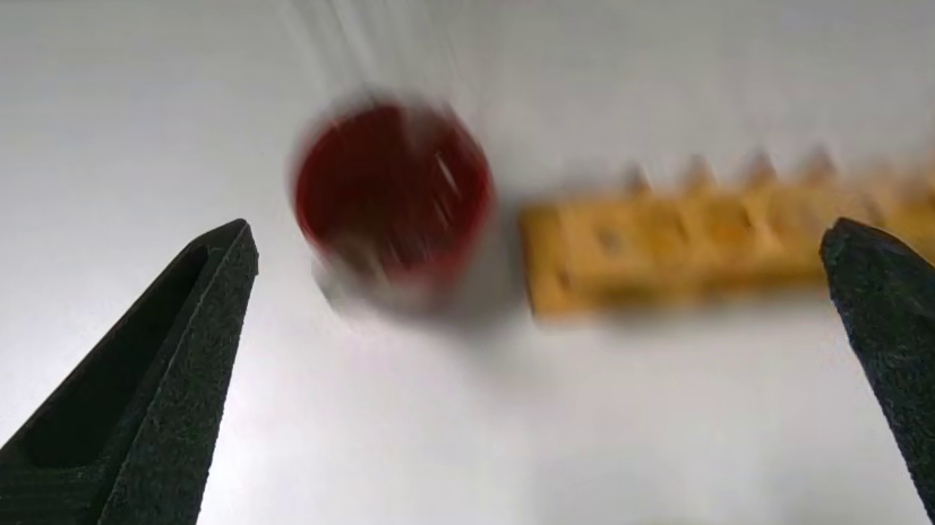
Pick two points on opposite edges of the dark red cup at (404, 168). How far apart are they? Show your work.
Real size ≈ 8.2 cm
Edge pixels: (349, 280), (435, 107)
Size in the image = √((435 − 349)² + (280 − 107)²) = 193 px
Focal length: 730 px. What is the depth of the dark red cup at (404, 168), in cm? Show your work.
Depth = focal length × real size ÷ size in the image = 730 × 8.2 ÷ 193 = 31.0 cm
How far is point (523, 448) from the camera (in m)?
0.361
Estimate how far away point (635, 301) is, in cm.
37.6
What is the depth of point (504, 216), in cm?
39.4
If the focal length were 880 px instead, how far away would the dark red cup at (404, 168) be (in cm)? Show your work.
Depth = focal length × real size ÷ size in the image = 880 × 8.2 ÷ 193 = 37.4 cm
